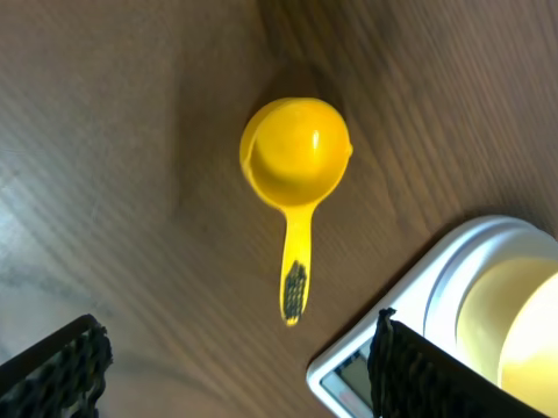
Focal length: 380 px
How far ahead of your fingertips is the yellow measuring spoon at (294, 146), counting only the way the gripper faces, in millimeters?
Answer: 158
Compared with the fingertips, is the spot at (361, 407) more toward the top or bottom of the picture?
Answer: Bottom.
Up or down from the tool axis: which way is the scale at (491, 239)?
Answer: down
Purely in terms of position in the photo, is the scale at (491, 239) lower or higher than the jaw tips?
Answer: Higher.
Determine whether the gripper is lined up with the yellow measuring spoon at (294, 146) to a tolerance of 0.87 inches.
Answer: No.
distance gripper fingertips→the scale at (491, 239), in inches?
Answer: 10
